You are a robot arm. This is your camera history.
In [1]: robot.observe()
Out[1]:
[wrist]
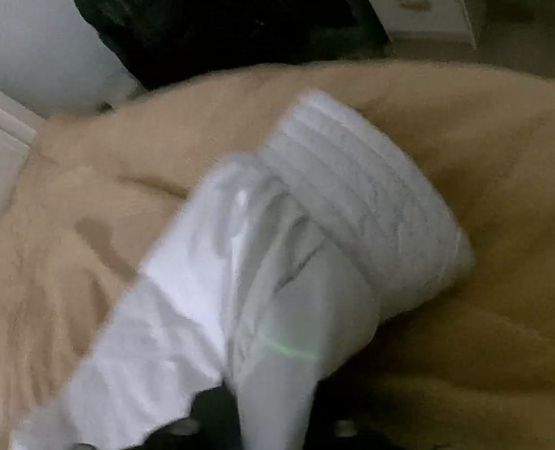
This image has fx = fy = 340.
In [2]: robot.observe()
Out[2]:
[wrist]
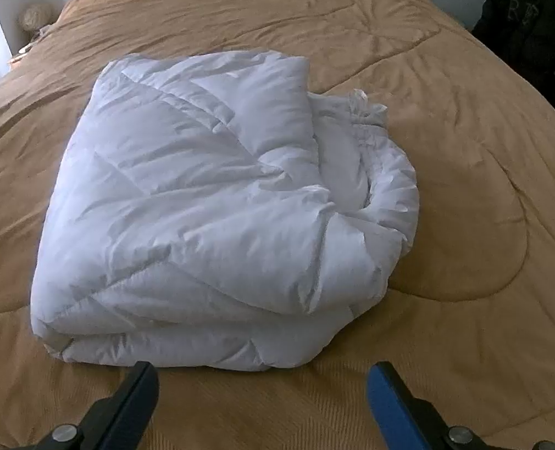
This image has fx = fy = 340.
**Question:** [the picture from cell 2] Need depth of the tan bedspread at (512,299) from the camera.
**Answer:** Depth: 26.3 centimeters.

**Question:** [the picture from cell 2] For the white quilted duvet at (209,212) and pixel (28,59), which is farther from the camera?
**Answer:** I'd go with pixel (28,59).

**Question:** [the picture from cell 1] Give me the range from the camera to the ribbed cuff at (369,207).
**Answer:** 11.2 centimeters from the camera.

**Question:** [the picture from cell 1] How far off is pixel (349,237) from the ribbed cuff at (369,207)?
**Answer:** Just about 1.4 centimeters.

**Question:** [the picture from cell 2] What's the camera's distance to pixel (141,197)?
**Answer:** Its depth is about 19.1 centimeters.

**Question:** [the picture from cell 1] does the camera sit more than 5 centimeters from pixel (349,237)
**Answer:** yes

